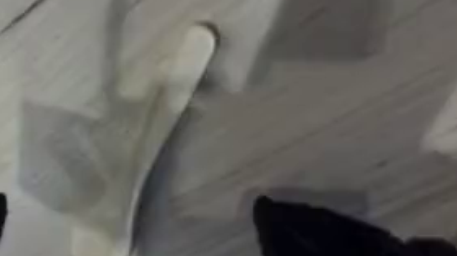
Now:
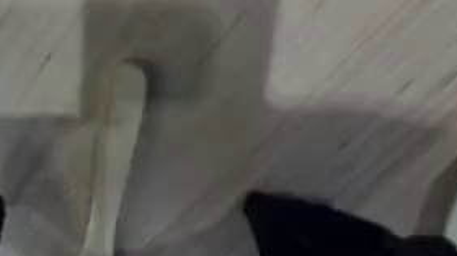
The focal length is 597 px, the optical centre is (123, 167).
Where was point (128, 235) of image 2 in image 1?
[160, 183]
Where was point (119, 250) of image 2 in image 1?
[147, 196]
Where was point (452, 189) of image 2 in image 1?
out of view
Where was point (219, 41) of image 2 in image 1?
[293, 29]
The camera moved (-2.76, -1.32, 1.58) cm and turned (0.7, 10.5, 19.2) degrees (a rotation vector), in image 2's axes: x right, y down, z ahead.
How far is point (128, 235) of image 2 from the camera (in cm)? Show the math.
In image 1: (160, 183)
Lens distortion: small
With the camera's turn undone = (160, 183) rotated by (-0.7, -10.5, -19.2) degrees = (57, 195)
Disparity in x = 57 − 128 = -71 px
Pixels from centre = 57 − 123 = -66 px
Depth = (focal length × move right − pixels from centre × move ahead) ÷ disparity = (597 × (-2.76) − (-66) × 1.58) ÷ (-71) = (-1647.72 − (-104.28)) ÷ (-71) = -1543.44 ÷ (-71) = 21.7 cm
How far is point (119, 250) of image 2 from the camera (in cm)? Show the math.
In image 1: (147, 196)
Lens distortion: small
With the camera's turn undone = (147, 196) rotated by (-0.7, -10.5, -19.2) degrees = (49, 212)
Disparity in x = 49 − 119 = -70 px
Pixels from centre = 49 − 123 = -74 px
Depth = (focal length × move right − pixels from centre × move ahead) ÷ disparity = (597 × (-2.76) − (-74) × 1.58) ÷ (-70) = (-1647.72 − (-116.92)) ÷ (-70) = -1530.8 ÷ (-70) = 21.9 cm
